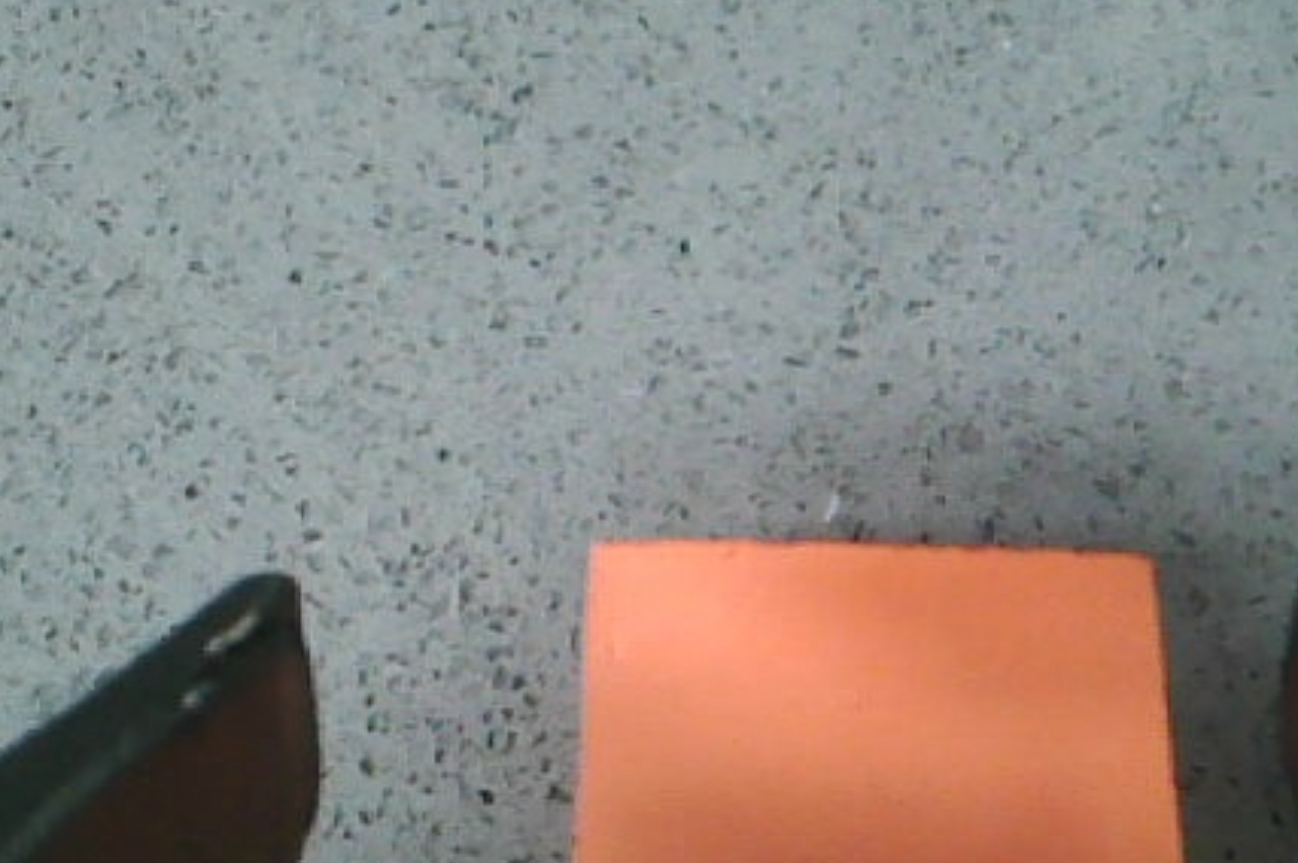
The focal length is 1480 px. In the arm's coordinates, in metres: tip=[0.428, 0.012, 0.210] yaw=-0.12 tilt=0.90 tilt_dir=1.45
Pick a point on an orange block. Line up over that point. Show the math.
Orange block: at (876, 803)
Going straight down, the gripper lands at: (829, 774)
Error right in the picture ≈ 0.004 m
Error up in the picture ≈ -0.002 m
Picture right, in the arm's axes = (cos(yaw), sin(yaw)) = (cos(-0.12), sin(-0.12)) = (0.993, -0.120)
Picture up, in the arm's axes = (-sin(yaw), cos(yaw)) = (0.120, 0.993)
Move = error right · picture right + error up · picture up = 0.004 · (0.993, -0.120) + (-0.002) · (0.120, 0.993) = (0.004, -0.002) m
Target = tip + move = (0.428, 0.012) + (0.004, -0.002) = (0.432, 0.010) m
Distance to move = √(0.004² + (-0.002)²) = 0.004 m
Lined up before moving (within 0.02 m)? 0.004 < 0.02, so yes
